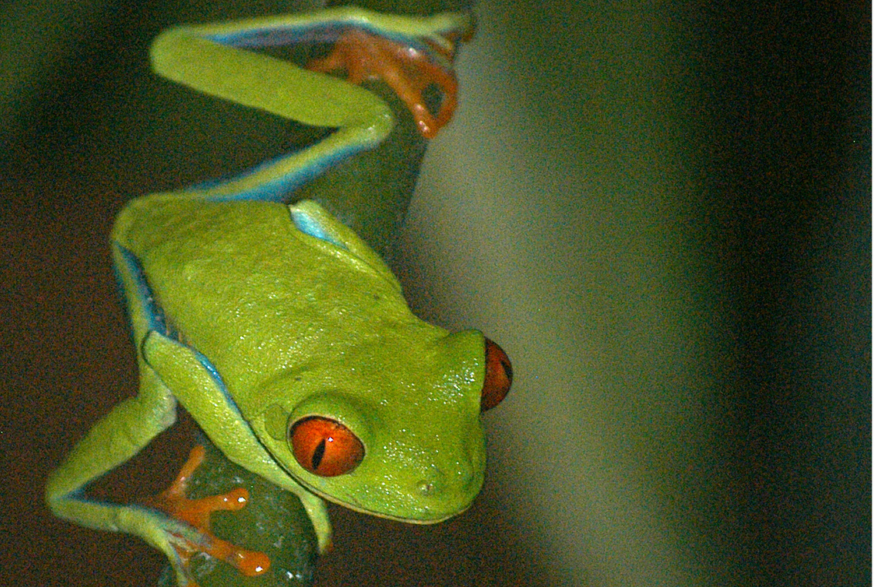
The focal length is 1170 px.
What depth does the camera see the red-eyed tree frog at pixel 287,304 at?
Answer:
4.5 inches
